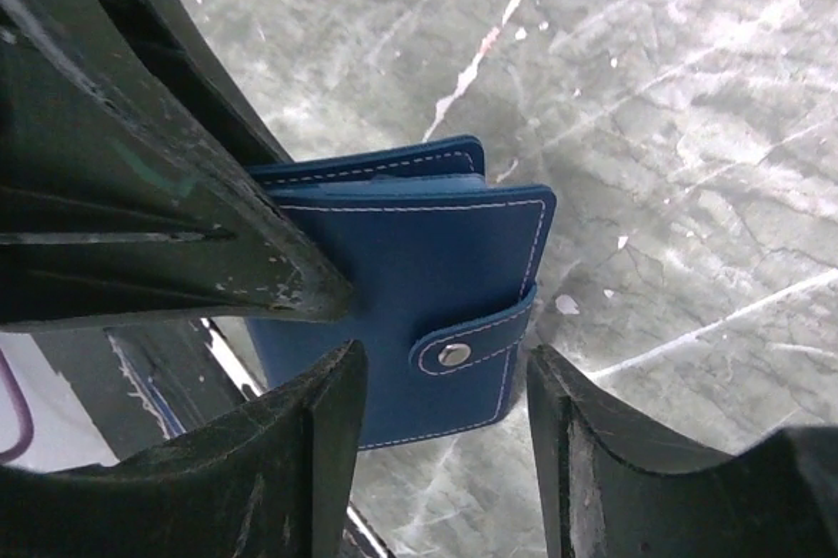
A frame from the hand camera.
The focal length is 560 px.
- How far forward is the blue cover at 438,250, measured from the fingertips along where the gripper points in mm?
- approx. 16mm
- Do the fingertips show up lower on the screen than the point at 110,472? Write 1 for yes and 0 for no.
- 0
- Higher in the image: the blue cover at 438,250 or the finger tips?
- the blue cover at 438,250
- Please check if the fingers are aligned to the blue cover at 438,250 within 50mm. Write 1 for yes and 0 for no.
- 1
